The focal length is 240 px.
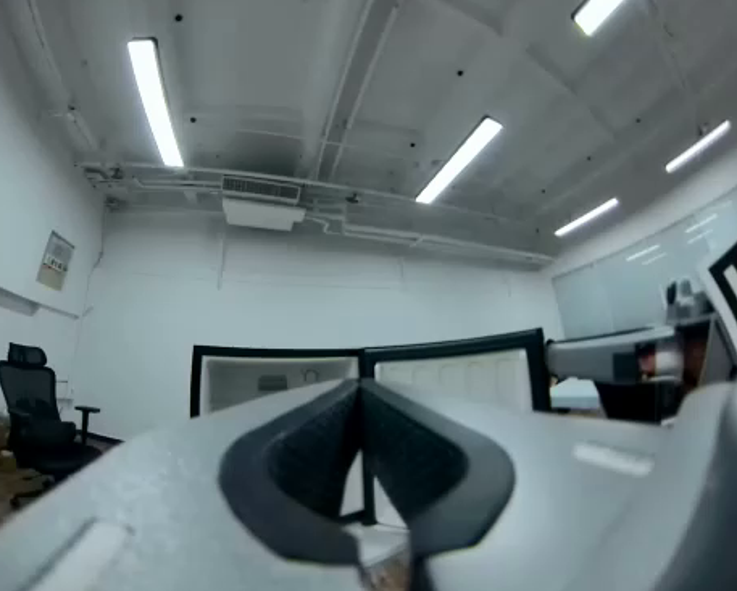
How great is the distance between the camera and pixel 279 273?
2.99 meters

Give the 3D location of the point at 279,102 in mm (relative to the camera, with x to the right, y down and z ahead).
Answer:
(-826, -1842, 1800)

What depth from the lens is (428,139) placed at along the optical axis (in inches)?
101.27

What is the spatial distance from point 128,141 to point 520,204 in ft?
19.40

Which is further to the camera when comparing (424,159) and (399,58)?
(424,159)

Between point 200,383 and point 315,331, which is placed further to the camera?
point 315,331

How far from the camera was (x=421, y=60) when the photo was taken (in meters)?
1.61

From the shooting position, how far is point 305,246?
3192 mm

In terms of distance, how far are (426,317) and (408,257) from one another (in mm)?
956

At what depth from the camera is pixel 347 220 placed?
3.14m

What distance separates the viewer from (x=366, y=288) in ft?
11.16

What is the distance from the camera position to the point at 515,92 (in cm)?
188.8

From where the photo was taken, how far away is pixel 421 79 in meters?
1.81

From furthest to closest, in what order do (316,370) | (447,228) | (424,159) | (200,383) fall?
(447,228) → (424,159) → (316,370) → (200,383)

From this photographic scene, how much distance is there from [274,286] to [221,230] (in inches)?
42.00

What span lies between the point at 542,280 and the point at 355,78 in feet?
18.07

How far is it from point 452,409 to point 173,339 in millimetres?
3237

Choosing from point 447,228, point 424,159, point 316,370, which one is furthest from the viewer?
point 447,228

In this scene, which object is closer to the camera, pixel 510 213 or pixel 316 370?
pixel 316 370

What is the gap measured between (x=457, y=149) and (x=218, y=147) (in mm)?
2617

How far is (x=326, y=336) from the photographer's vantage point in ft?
10.05

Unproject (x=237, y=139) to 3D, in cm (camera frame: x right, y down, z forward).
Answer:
(-143.6, -171.3, 212.7)

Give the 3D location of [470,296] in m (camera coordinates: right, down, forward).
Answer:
(1.743, 0.036, 4.084)
